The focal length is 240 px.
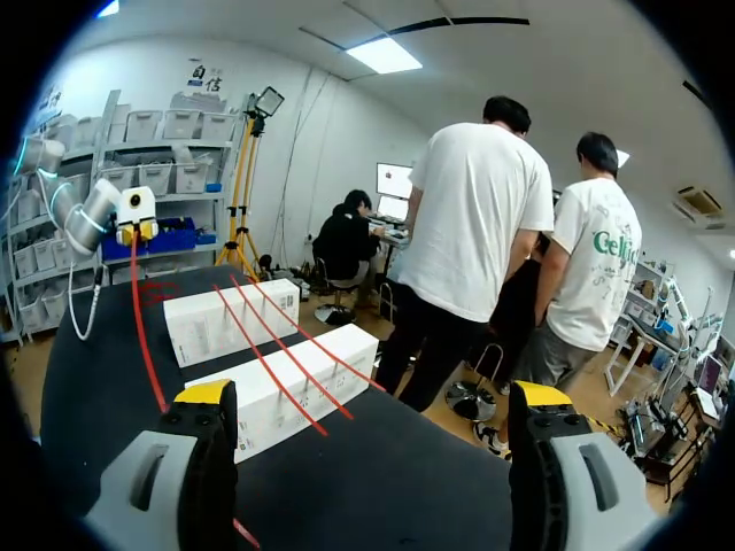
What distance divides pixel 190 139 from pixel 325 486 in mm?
2017

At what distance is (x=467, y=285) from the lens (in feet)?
2.205

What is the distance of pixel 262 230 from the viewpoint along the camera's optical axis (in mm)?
2493

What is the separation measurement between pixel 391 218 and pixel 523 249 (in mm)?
1983

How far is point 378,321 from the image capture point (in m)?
2.278

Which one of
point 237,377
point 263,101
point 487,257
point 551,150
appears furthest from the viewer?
point 551,150

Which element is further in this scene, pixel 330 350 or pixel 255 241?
pixel 255 241

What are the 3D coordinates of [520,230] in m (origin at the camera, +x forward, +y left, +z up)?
(0.641, -0.455, 0.157)

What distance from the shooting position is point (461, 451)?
0.948ft

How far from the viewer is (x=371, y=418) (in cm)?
34.1

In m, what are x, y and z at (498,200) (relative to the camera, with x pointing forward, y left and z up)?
(0.595, -0.354, 0.228)

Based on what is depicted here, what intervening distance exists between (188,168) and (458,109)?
3354mm

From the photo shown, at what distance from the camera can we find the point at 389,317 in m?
1.506

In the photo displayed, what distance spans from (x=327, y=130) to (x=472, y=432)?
3.370m

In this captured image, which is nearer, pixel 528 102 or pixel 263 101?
pixel 263 101

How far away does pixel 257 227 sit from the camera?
2436 mm

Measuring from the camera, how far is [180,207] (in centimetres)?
161.8

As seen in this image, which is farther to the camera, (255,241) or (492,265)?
(255,241)

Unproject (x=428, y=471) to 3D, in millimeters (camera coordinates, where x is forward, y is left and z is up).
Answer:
(255, -77, -266)

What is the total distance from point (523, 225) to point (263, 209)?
2519 mm

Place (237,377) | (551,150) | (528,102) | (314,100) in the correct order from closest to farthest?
(237,377) → (528,102) → (314,100) → (551,150)

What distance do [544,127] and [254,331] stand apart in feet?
11.591

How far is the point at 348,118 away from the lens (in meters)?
2.740
